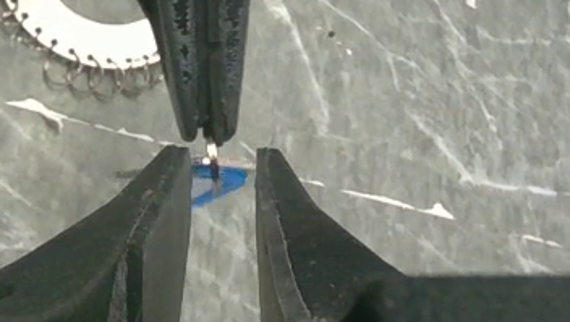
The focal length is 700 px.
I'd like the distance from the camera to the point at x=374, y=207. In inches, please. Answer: 20.1in
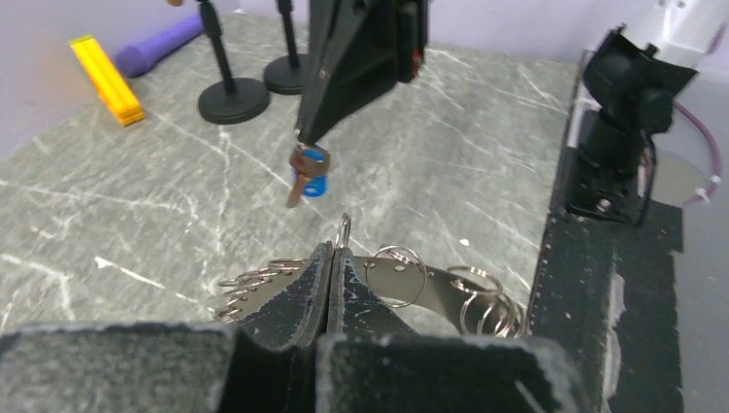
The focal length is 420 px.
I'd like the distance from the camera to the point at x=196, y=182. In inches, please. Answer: 20.5in
